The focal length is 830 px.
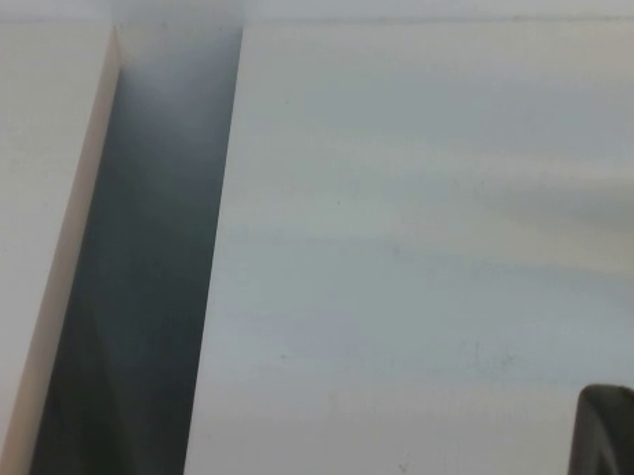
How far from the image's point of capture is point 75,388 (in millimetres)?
832

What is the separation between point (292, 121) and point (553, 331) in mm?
224

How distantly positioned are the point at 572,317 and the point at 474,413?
78 mm

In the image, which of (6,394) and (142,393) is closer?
(6,394)

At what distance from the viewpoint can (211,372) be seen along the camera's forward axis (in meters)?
0.37

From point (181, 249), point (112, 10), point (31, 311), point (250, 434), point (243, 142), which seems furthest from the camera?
point (181, 249)

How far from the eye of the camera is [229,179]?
48.3cm

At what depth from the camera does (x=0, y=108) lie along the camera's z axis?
1.825 ft

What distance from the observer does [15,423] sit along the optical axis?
35.7 cm

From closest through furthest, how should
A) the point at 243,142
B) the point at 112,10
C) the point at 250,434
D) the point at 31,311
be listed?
the point at 250,434, the point at 31,311, the point at 243,142, the point at 112,10

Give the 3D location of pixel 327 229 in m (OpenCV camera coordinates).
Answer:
(0.006, -0.004, 0.445)

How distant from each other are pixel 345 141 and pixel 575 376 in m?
0.21

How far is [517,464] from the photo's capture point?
33.2cm

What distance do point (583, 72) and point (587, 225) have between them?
17.3 centimetres

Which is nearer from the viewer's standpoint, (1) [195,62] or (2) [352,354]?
(2) [352,354]

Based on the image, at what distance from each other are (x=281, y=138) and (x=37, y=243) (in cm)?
15.9

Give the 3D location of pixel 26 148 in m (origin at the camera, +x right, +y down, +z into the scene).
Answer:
(-0.181, -0.056, 0.520)

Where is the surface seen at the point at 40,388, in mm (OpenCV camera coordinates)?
(-128, 70, 388)

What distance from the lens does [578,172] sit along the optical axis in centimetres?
48.3

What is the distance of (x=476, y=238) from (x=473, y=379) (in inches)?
3.82

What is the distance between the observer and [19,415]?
0.36 metres

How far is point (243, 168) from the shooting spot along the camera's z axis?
490 mm
